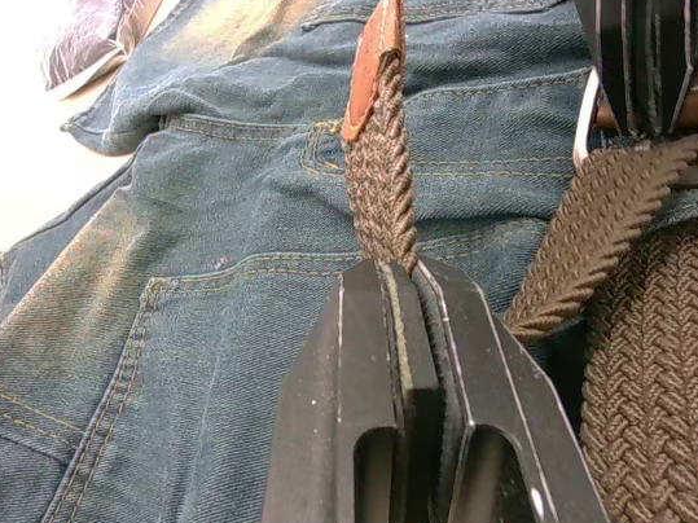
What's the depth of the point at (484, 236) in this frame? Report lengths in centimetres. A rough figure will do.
18 cm
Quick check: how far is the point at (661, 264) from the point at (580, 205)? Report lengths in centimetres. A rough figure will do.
3 cm
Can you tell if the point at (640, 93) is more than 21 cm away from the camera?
No
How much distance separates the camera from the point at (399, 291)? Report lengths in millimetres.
78 mm
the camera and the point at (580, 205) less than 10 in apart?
Yes
